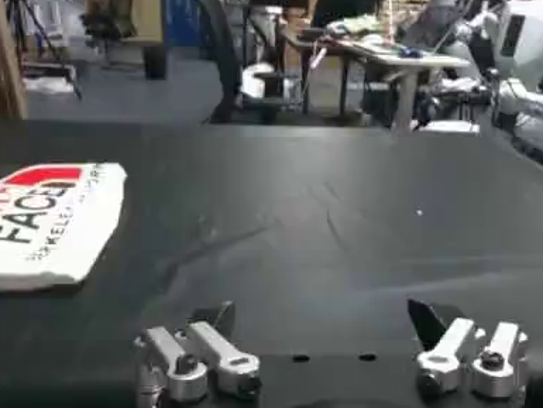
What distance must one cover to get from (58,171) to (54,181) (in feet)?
0.09

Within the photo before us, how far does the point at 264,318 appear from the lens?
337 mm

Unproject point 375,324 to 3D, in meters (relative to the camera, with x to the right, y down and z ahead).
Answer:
(0.077, 0.088, 0.333)

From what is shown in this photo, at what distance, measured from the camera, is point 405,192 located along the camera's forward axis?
56.2 cm

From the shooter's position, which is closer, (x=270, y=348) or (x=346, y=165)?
(x=270, y=348)

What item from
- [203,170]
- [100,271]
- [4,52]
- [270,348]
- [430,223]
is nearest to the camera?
[270,348]

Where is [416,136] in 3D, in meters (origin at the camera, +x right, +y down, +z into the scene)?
(0.254, -0.118, 0.788)

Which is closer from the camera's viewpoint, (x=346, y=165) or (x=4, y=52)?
(x=346, y=165)

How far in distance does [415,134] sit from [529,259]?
0.42m

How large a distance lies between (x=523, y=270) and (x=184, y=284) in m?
0.30

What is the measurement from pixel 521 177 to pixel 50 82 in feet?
15.61

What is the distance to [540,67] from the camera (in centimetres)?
170.8

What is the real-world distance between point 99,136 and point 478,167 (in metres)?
0.58

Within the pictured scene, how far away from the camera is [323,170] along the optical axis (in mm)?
623

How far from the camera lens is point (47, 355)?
0.30 m

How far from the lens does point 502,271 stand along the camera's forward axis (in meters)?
0.40

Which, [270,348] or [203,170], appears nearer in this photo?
[270,348]

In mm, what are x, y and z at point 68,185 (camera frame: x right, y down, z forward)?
(-219, -20, 513)

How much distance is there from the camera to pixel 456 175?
61.8 centimetres

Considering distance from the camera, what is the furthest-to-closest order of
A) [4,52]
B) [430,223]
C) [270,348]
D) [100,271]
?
[4,52]
[430,223]
[100,271]
[270,348]

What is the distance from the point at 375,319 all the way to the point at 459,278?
0.10m

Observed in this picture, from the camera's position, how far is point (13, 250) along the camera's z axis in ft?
1.28

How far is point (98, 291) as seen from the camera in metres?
0.36
